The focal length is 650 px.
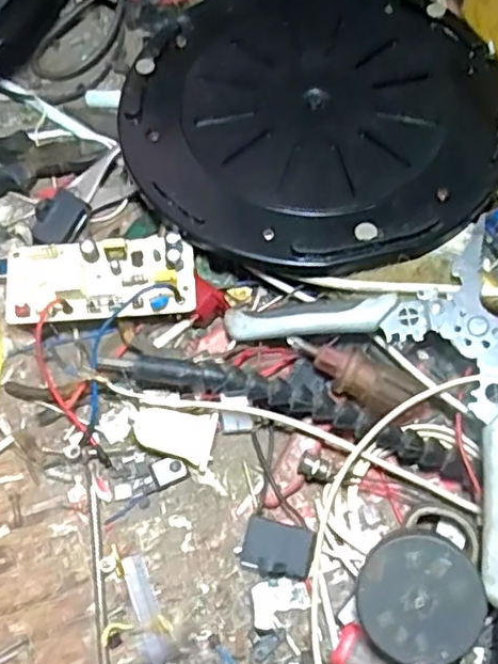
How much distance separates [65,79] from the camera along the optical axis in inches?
19.46

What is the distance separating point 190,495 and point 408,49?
331 mm

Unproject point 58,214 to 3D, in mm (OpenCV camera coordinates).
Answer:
(-124, -77, 426)

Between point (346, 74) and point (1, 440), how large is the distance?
32.2 centimetres

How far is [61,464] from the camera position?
15.15 inches

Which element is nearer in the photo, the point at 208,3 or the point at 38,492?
the point at 38,492

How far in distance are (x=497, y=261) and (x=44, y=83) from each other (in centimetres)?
35.1

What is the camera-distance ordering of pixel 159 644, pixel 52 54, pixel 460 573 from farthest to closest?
pixel 52 54, pixel 159 644, pixel 460 573

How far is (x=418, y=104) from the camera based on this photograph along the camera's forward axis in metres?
0.43

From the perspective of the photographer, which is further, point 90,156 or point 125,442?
point 90,156

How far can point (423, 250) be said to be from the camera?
387mm

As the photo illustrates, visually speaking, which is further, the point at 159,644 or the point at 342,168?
the point at 342,168

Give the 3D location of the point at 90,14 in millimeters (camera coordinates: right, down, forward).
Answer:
(-124, -248, 515)

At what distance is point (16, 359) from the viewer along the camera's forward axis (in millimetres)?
414

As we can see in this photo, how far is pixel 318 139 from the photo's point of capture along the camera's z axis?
417 mm

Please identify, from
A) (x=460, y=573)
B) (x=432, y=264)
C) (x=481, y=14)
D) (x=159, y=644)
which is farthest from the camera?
(x=481, y=14)

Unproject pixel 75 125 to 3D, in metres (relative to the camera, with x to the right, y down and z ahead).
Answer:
(-0.125, -0.149, 0.474)

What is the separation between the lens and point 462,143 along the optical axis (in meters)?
0.41

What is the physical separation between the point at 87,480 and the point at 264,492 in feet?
0.34

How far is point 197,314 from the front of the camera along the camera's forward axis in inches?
15.77

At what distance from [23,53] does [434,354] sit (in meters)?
0.38

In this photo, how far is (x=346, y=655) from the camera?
32.8 cm

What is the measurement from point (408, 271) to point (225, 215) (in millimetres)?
114
